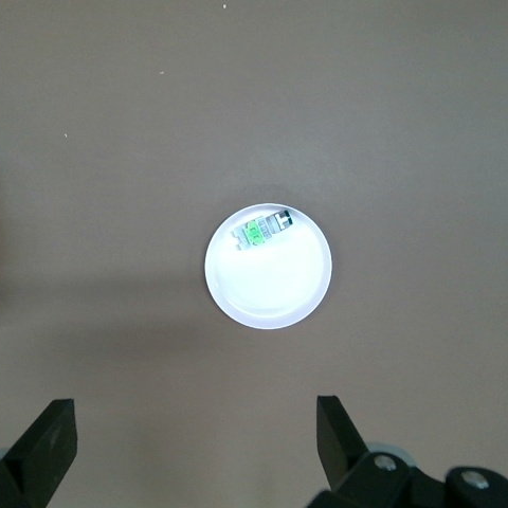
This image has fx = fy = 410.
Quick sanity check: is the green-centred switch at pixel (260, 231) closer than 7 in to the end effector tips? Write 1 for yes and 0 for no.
0

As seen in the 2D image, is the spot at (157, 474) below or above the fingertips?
below

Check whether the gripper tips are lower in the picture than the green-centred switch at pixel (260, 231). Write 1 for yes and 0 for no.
1

